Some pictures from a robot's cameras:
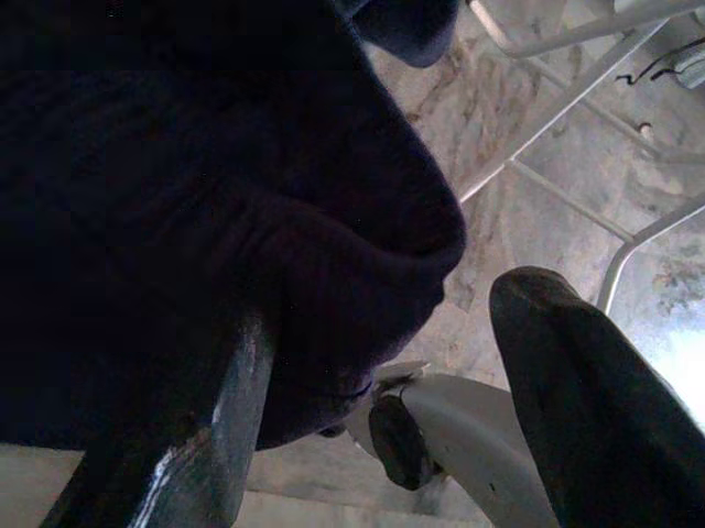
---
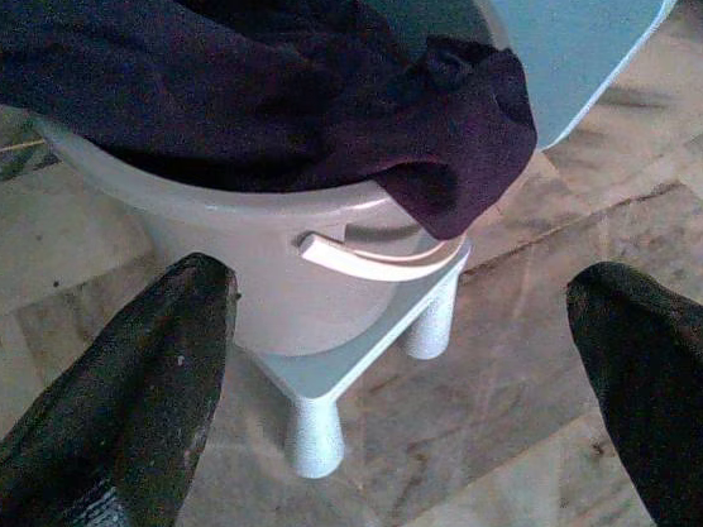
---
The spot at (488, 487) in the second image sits 0.773m from the camera.
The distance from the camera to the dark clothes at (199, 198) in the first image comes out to 0.104m.
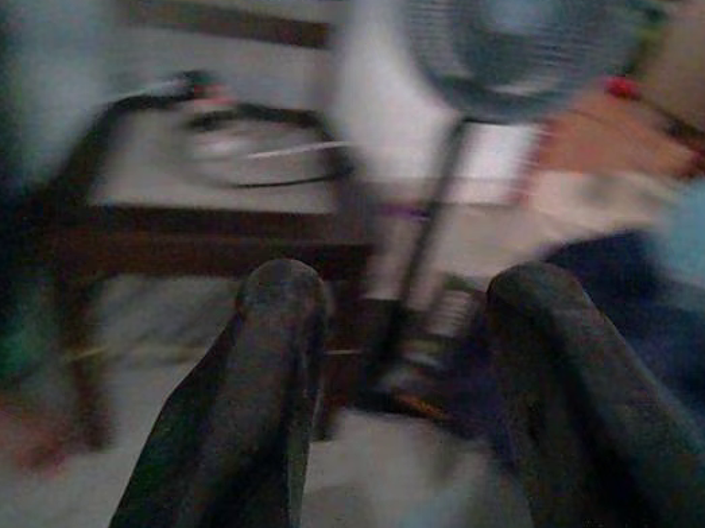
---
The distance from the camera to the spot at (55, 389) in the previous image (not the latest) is 0.065m.
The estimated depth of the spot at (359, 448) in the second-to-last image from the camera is 0.790m.
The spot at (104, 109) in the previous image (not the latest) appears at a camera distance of 0.276m.
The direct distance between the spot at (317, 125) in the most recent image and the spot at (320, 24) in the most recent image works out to 0.173m.
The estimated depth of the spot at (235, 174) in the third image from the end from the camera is 0.107m.
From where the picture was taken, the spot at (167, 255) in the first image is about 0.102m away.
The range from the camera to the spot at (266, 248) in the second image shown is 0.288m.
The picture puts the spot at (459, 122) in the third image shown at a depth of 0.804m.
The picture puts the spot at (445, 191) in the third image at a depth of 0.893m.
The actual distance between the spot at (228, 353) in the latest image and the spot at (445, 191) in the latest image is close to 0.849m.
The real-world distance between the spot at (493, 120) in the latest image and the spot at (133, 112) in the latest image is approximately 0.567m.
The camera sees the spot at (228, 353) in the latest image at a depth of 0.072m.
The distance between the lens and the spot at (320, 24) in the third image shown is 0.936m.
